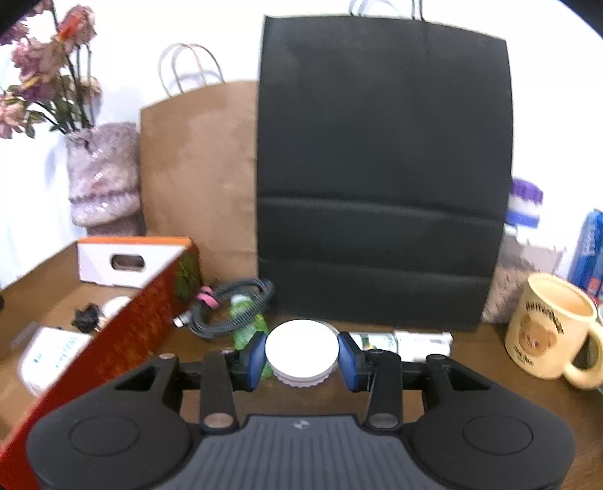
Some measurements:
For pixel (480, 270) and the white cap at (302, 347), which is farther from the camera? That's pixel (480, 270).
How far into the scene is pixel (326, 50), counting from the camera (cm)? Pixel (326, 50) sits about 20.7 centimeters away.
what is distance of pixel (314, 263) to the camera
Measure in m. Depth: 0.286 meters.
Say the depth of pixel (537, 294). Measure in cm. It's roughly 20.0 centimeters from the lens.
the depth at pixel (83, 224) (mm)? Close to 325 millimeters.
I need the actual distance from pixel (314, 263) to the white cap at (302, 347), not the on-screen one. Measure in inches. Looks like 7.0 inches.
